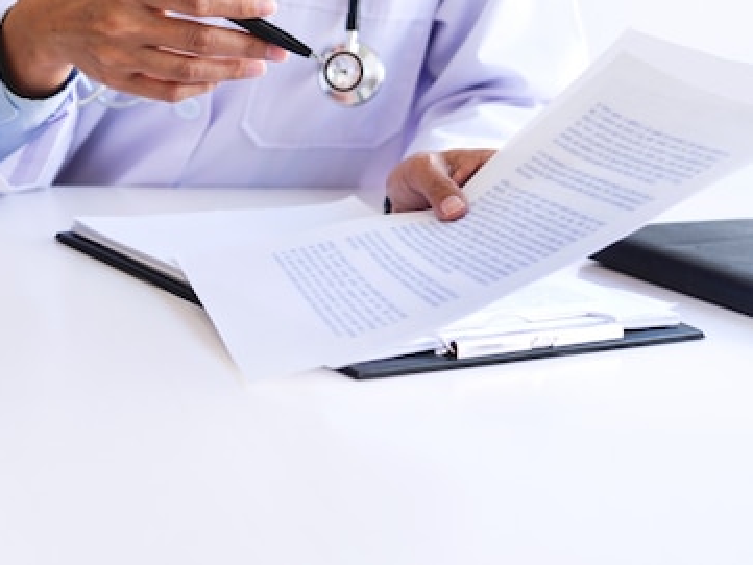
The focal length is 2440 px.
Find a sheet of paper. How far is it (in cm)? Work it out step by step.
Pixel: (207, 228)
Edge pixels: (78, 232), (372, 211)
Size in the image = √((372 - 78)² + (232 - 211)²) = 295 px
Physical size ≈ 17.1 cm
Distance = focal length × physical size / size in the image = 2440 × 17.1 / 295 = 141.4 cm
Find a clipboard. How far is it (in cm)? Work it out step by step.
Pixel: (393, 361)
Edge pixels: (55, 236), (699, 336)
Size in the image = √((699 - 55)² + (336 - 236)²) = 652 px
Physical size ≈ 32.3 cm
Distance = focal length × physical size / size in the image = 2440 × 32.3 / 652 = 120.9 cm
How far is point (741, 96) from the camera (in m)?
1.229
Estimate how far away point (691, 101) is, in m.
1.247
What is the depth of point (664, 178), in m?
1.241
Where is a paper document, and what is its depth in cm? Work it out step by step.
Pixel: (459, 338)
Edge pixels: (80, 217), (672, 326)
Size in the image = √((672 - 80)² + (326 - 217)²) = 602 px
Physical size ≈ 31.8 cm
Distance = focal length × physical size / size in the image = 2440 × 31.8 / 602 = 128.9 cm
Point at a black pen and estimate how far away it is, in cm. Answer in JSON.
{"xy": [247, 23], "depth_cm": 137.5}
